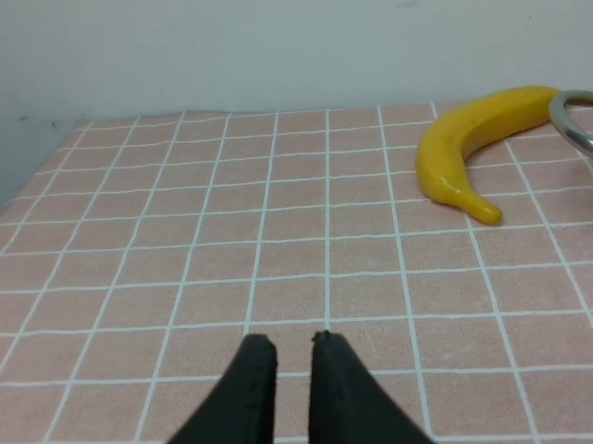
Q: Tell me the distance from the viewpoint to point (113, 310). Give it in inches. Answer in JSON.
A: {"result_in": 14.6}
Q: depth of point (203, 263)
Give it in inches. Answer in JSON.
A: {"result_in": 15.8}
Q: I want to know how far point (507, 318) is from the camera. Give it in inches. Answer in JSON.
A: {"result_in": 13.3}
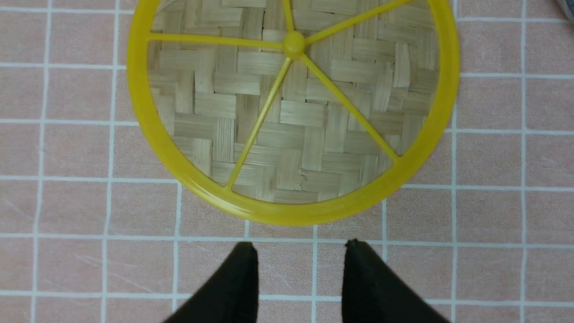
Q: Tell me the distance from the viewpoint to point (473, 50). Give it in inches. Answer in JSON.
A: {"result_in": 11.8}
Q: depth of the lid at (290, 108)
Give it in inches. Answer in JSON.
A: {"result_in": 10.6}
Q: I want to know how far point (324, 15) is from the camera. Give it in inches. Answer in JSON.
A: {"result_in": 10.7}
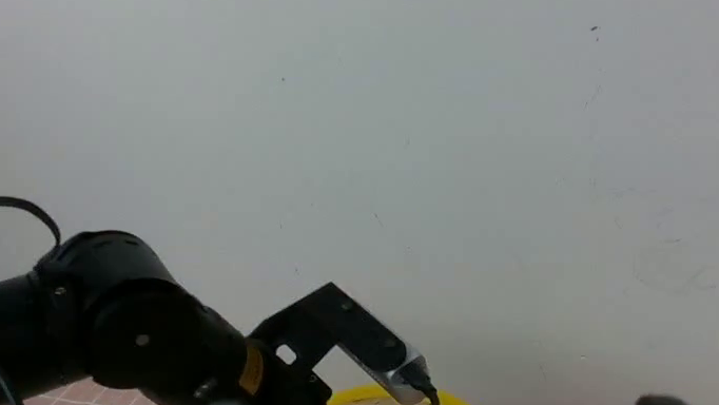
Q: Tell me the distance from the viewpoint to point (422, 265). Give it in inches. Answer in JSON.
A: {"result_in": 32.3}
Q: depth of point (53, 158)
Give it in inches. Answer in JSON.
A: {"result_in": 39.1}
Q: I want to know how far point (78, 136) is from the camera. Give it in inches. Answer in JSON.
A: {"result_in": 37.6}
